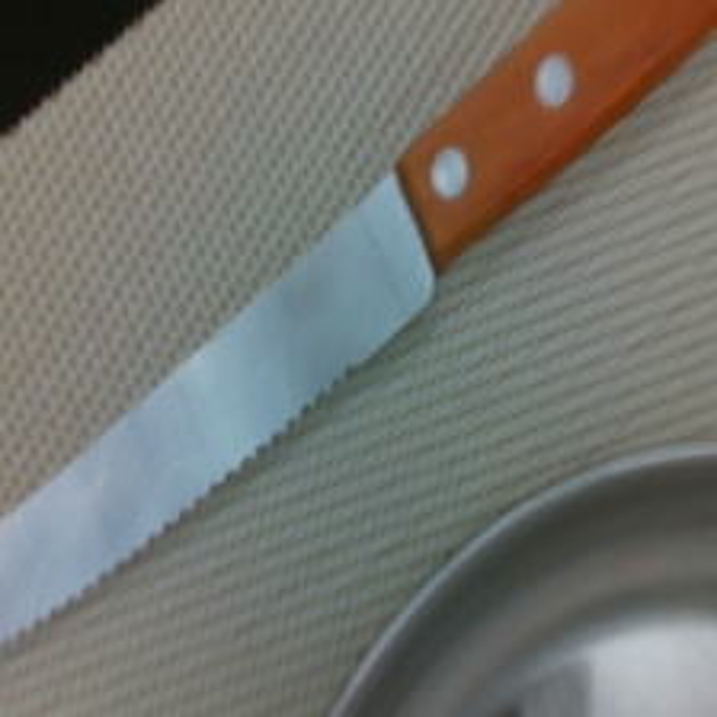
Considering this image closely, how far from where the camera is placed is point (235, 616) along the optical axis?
14.0cm

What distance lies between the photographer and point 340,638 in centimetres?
13.9

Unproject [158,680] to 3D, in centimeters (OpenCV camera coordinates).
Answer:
(-3.7, 3.7, 13.9)

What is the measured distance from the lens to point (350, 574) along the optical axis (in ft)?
0.461

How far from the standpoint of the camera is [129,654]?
5.48 inches

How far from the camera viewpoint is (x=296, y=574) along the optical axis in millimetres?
141

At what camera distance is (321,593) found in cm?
14.0

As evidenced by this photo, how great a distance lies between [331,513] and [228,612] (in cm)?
2.1

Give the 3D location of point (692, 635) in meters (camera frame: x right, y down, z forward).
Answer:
(0.057, 0.032, 0.140)

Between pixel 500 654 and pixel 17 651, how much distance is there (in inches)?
3.33

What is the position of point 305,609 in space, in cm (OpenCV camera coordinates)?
(-1.1, 3.0, 14.0)

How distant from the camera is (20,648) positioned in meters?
0.139

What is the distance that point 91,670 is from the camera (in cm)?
13.9

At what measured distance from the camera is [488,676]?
139mm
